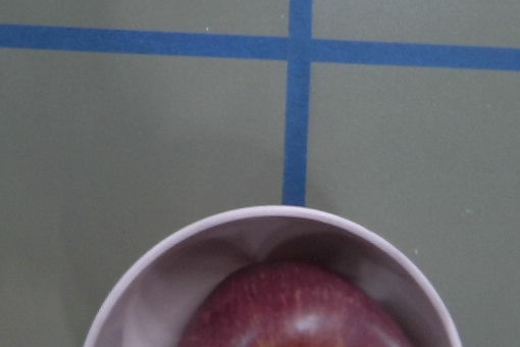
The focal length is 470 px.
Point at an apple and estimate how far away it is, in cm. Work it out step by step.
Pixel: (287, 332)
Edges: (183, 332), (402, 332)
Apparent size = 402 - 183 = 219 px
Physical size ≈ 7.5 cm
Distance from the camera = focal length · physical size / apparent size = 470 · 7.5 / 219 = 16.1 cm
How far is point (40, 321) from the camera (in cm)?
19.7
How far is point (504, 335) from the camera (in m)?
0.20
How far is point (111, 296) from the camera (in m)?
0.15
